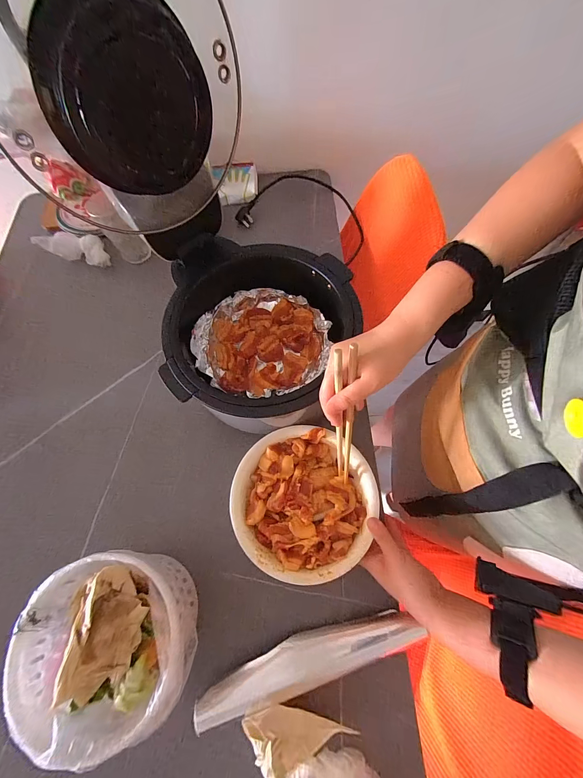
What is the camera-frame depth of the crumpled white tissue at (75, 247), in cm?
65.5
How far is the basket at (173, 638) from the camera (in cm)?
35.8
